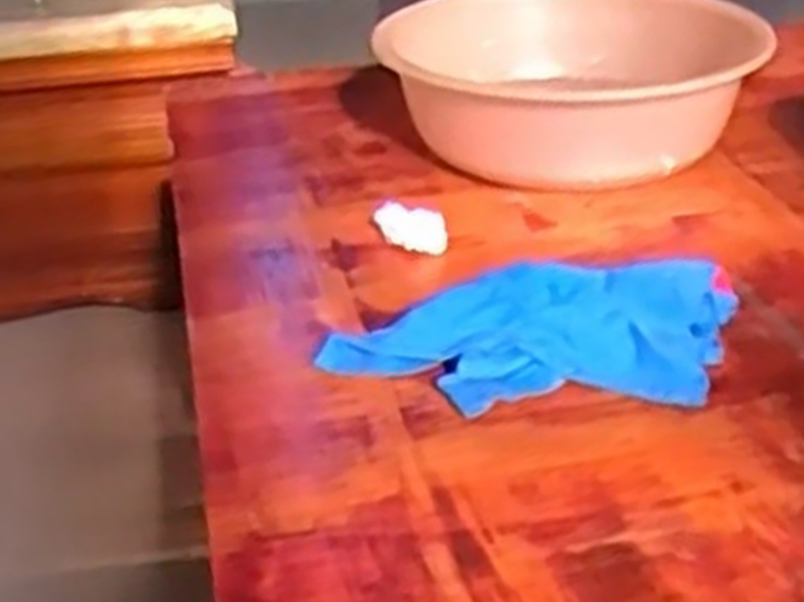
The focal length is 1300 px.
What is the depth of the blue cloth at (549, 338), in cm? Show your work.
Edges: (318, 346), (726, 324)
Actual span ≈ 25.4 cm
Apparent span = √((726 − 318)² + (346 − 324)²) = 409 px
Depth = focal length × actual span / apparent span = 1300 × 25.4 / 409 = 80.7 cm
